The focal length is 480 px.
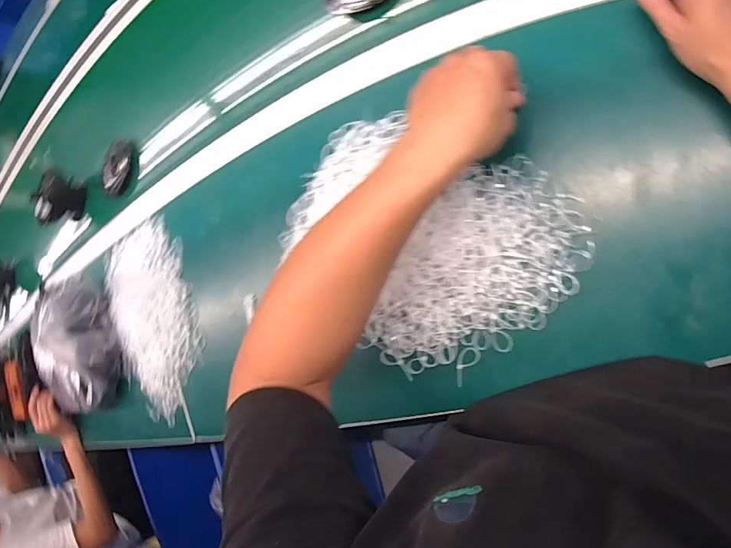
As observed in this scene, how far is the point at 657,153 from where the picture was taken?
1.099 feet

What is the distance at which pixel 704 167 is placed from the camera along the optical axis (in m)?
0.315

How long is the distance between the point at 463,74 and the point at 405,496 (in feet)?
1.001

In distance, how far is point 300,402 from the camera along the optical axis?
0.331 meters

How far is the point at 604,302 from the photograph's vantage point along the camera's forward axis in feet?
1.191

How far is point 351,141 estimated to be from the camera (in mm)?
476

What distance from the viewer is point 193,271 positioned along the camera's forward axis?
0.642m

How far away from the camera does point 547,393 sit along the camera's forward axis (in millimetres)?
365

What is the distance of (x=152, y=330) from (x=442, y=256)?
47.5 cm

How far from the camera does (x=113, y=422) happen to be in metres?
0.800

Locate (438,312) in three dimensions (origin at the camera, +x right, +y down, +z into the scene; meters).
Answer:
(0.066, 0.035, 0.423)

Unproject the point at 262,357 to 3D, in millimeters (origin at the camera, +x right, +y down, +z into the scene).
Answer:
(-77, 60, 340)

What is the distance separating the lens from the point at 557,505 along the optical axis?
0.216 meters

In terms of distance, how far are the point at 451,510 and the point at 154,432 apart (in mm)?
649

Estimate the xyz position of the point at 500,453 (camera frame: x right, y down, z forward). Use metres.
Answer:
(0.089, 0.120, 0.292)
